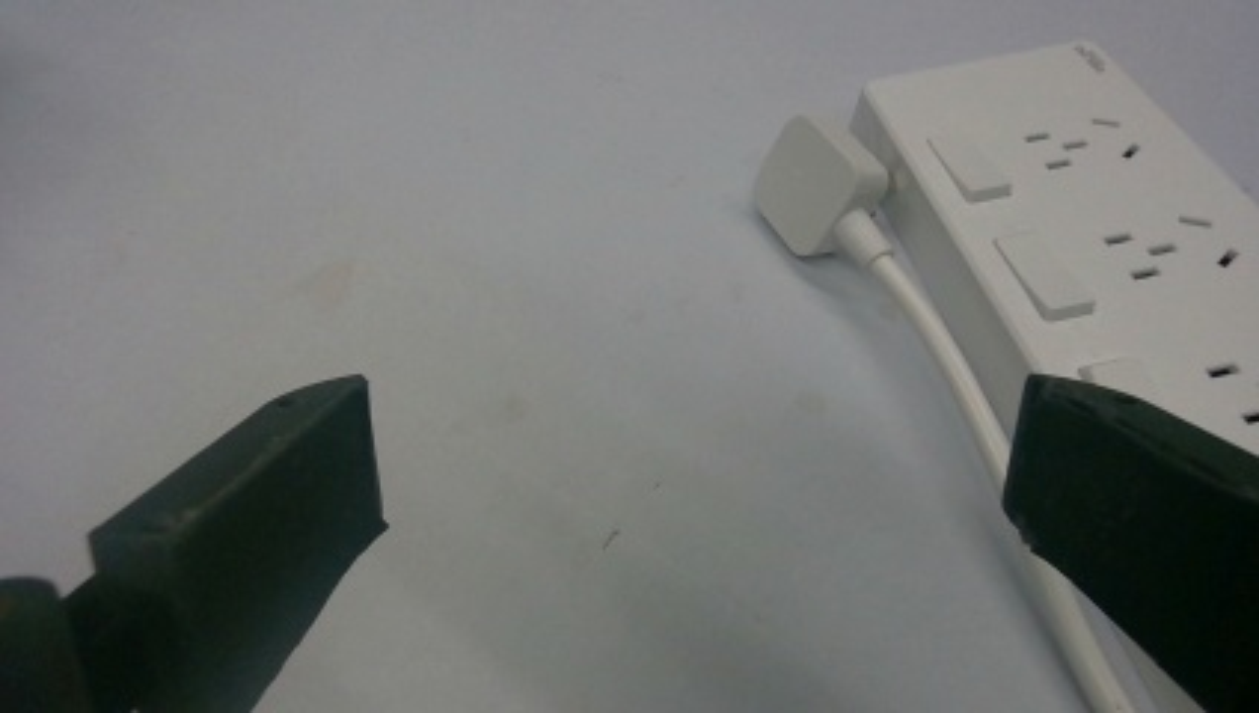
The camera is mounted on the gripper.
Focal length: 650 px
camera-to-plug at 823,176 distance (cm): 19.7
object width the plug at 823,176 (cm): 3.6
